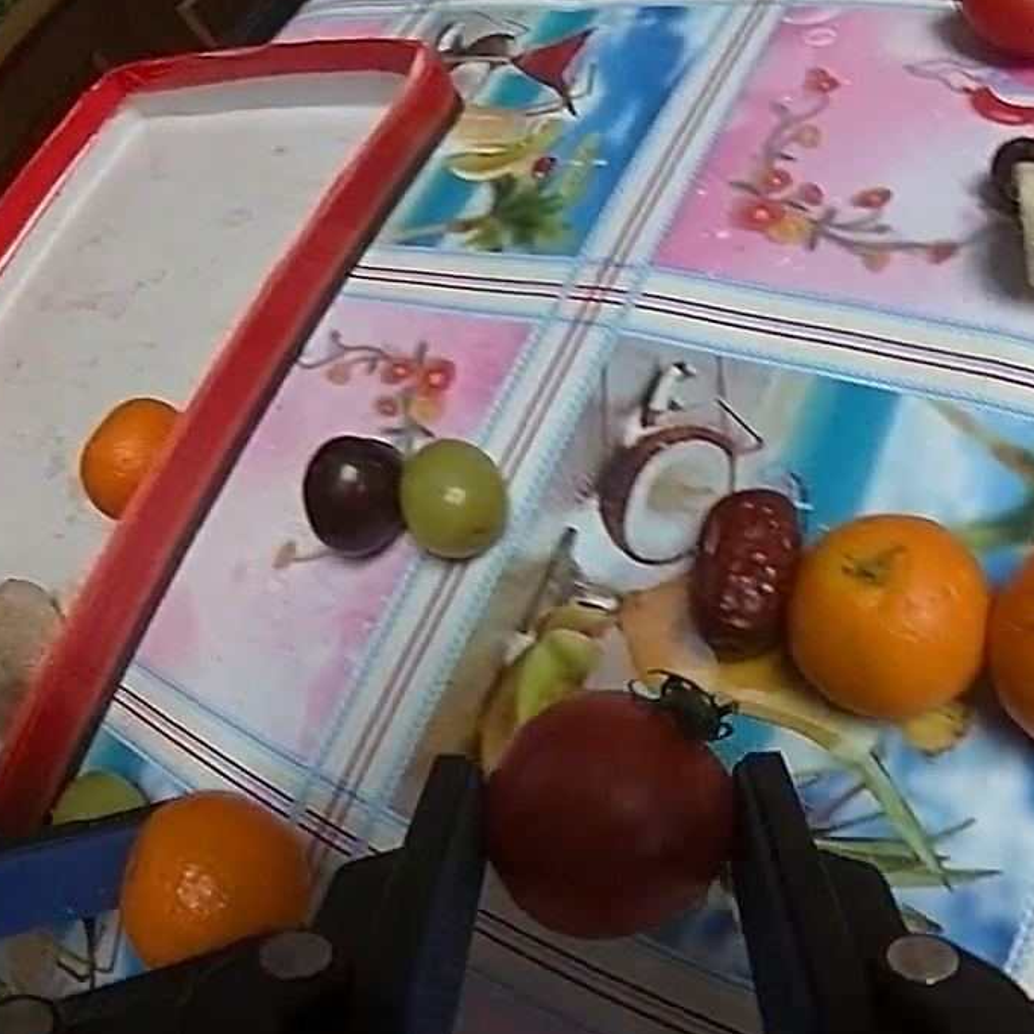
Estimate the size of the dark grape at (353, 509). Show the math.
True size ≈ 2.8 cm
Edges: (353, 435), (353, 558)
Size in pixels = 558 - 435 = 123 px
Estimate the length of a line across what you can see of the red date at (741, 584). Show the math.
True size ≈ 3.2 cm
Edges: (727, 660), (759, 488)
Size in pixels = sqrt((759 - 727)^2 + (660 - 488)^2) = 175 px
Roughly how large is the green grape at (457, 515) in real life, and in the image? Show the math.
True size ≈ 2.7 cm
Edges: (439, 440), (469, 559)
Size in pixels = sqrt((469 - 439)^2 + (559 - 440)^2) = 123 px
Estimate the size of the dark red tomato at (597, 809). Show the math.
True size ≈ 3.0 cm
Edges: (489, 814), (734, 804)
Size in pixels = sqrt((734 - 489)^2 + (814 - 804)^2) = 245 px
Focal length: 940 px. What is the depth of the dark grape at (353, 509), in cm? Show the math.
Depth = focal length * true size / size in pixels = 940 * 2.8 / 123 = 21.4 cm
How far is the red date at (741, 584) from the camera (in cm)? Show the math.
Depth = focal length * true size / size in pixels = 940 * 3.2 / 175 = 17.2 cm
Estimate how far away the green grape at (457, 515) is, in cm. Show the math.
Depth = focal length * true size / size in pixels = 940 * 2.7 / 123 = 20.6 cm
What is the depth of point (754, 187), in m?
0.23
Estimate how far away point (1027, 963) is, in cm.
13.6
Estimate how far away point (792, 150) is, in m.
0.23
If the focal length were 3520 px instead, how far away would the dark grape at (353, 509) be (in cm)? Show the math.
Depth = focal length * true size / size in pixels = 3520 * 2.8 / 123 = 80.1 cm
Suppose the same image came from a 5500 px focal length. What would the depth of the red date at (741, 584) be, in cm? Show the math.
Depth = focal length * true size / size in pixels = 5500 * 3.2 / 175 = 100.6 cm
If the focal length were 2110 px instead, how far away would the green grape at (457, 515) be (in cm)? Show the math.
Depth = focal length * true size / size in pixels = 2110 * 2.7 / 123 = 46.3 cm
